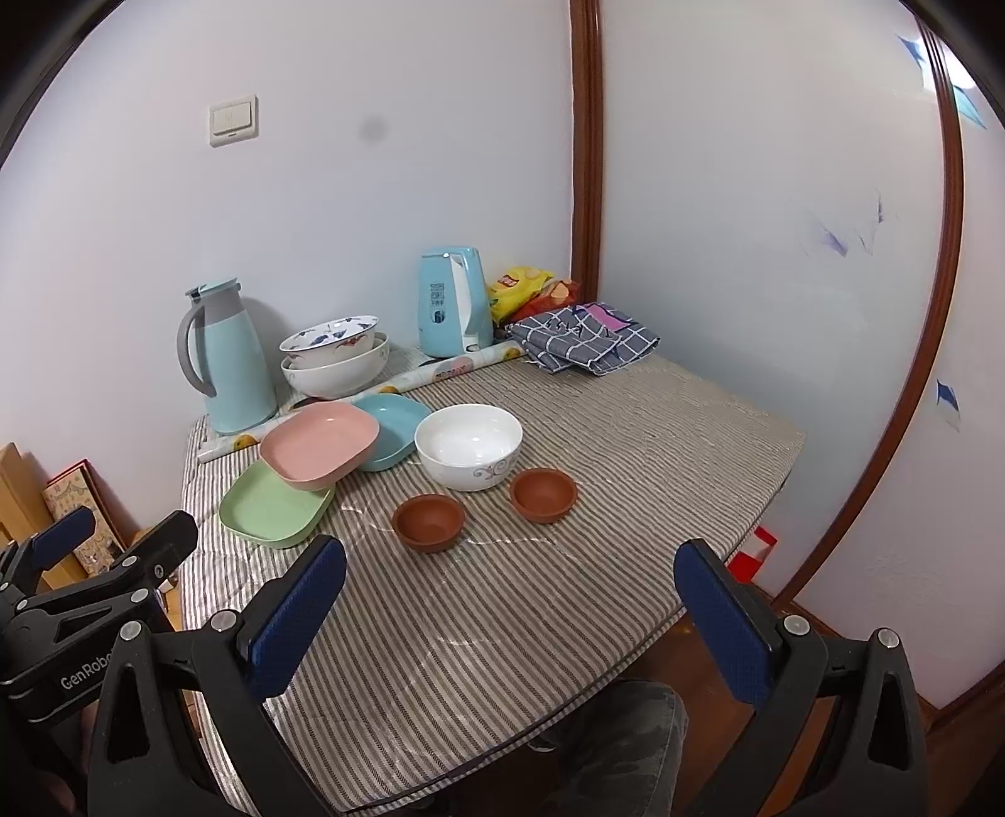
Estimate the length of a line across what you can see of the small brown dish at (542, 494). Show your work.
True span: about 7.2 cm
Edge pixels: (510, 495), (577, 495)
Apparent span = 577 - 510 = 67 px
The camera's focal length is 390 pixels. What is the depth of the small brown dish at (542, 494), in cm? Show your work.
Distance = focal length * true span / apparent span = 390 * 7.2 / 67 = 41.9 cm
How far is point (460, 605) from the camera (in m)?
0.32
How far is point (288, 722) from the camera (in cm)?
20.5
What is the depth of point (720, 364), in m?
0.78
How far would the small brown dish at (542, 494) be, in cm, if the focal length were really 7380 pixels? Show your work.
Distance = focal length * true span / apparent span = 7380 * 7.2 / 67 = 793.1 cm
